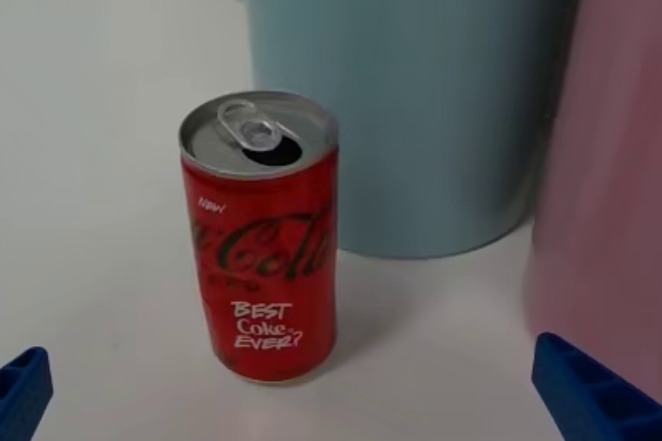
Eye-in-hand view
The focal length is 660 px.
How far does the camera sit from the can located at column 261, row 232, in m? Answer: 0.206 m
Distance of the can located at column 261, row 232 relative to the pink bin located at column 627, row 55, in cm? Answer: 11.8 cm
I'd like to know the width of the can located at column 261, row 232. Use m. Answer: 0.049 m
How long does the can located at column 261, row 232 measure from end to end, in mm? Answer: 110 mm
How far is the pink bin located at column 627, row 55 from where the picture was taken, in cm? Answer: 18.2 cm
